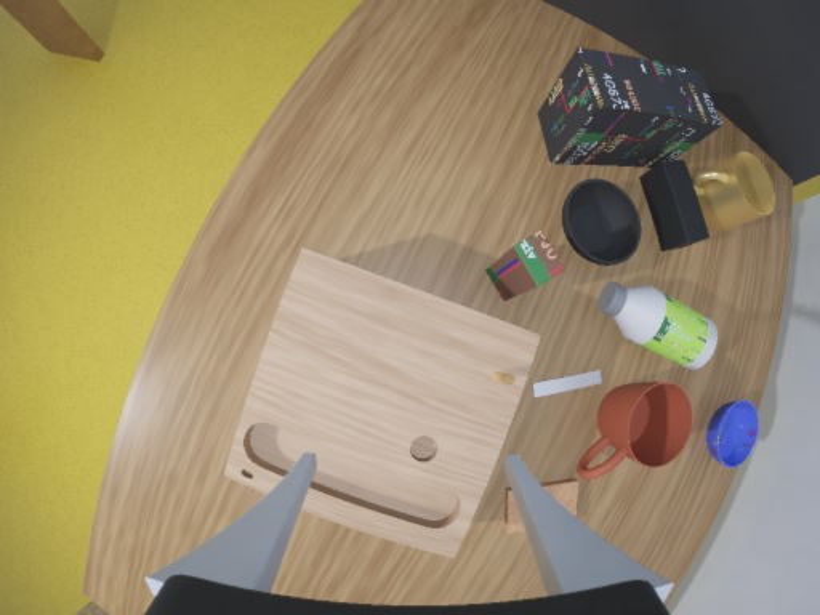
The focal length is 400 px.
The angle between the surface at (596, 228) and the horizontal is 0°.
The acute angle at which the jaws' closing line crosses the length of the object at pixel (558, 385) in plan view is 8°.
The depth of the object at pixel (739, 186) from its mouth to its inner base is 75 mm.
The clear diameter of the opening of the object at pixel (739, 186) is 73 mm.
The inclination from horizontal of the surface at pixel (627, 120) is 90°.
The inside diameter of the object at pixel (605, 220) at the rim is 77 mm.
